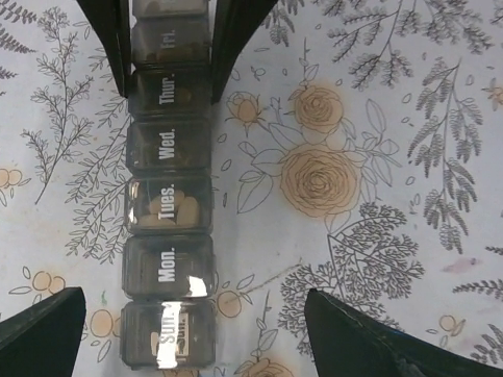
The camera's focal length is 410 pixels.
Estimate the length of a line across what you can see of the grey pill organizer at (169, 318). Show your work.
True span: about 3.8 cm
Edge pixels: (128, 182), (210, 182)
Span in the image = 210 - 128 = 82 px
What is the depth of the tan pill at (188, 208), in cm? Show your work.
True span: about 1.3 cm
Edge pixels: (188, 197), (188, 225)
Span in the image = 225 - 197 = 28 px
Distance = focal length * true span / span in the image = 410 * 1.3 / 28 = 19.0 cm
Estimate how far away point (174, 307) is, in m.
0.170
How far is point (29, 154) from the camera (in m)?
0.215
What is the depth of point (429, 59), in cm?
22.2
